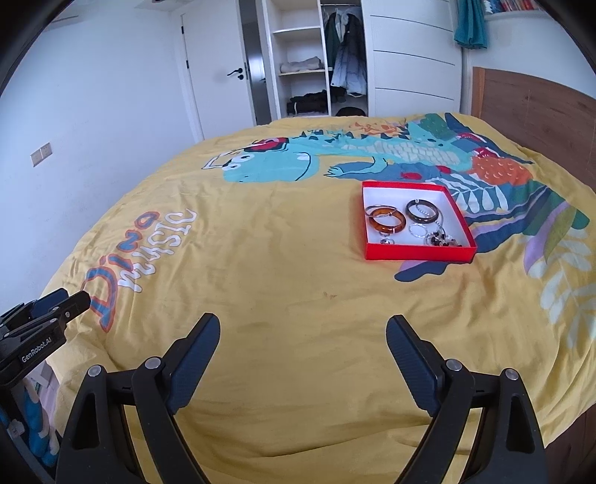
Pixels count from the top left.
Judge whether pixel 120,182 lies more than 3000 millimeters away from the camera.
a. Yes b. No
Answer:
b. No
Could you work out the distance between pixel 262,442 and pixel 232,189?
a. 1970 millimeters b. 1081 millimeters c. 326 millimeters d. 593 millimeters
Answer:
d. 593 millimeters
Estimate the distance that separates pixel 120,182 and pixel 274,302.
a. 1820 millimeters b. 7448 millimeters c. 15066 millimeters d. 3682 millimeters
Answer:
a. 1820 millimeters
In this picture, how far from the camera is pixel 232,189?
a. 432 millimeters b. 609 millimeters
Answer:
b. 609 millimeters
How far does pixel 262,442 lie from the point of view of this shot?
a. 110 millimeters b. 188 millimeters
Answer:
b. 188 millimeters
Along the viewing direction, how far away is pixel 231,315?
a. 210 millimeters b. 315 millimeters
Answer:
b. 315 millimeters
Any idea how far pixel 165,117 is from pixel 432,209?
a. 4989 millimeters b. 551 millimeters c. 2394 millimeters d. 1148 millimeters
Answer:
c. 2394 millimeters
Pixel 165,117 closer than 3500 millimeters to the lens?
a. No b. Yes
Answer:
b. Yes
